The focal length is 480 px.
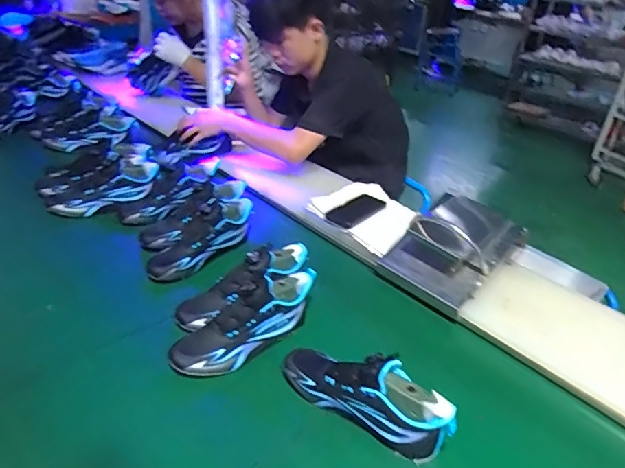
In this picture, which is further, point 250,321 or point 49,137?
point 49,137

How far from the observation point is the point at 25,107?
1.86m

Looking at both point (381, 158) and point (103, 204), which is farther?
point (381, 158)

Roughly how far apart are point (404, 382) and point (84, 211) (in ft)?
3.16

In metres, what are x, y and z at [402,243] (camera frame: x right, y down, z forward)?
(0.198, 0.022, 1.053)

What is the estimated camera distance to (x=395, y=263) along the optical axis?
3.415 ft

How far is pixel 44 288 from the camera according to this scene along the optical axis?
106.0 centimetres

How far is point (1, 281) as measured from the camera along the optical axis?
3.494 ft

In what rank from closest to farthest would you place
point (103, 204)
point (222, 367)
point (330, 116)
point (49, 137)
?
point (222, 367) < point (103, 204) < point (330, 116) < point (49, 137)

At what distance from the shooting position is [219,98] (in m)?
1.57

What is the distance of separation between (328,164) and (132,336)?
2.628 ft

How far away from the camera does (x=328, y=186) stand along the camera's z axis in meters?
1.62

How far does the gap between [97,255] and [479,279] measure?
0.88 m

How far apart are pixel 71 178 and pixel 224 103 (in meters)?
0.54

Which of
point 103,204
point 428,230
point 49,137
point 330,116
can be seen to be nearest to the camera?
point 428,230

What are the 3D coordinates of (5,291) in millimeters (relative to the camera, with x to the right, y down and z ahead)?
(-675, 128, 1047)

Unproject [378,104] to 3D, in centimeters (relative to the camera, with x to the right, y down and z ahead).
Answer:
(19.9, -39.2, 144.0)

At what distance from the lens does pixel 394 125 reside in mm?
1478

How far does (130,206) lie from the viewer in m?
1.25

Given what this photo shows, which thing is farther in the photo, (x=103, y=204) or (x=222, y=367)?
(x=103, y=204)

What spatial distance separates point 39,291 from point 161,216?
1.085 feet

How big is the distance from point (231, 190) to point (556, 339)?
31.63 inches

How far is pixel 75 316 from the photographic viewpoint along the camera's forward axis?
997 mm
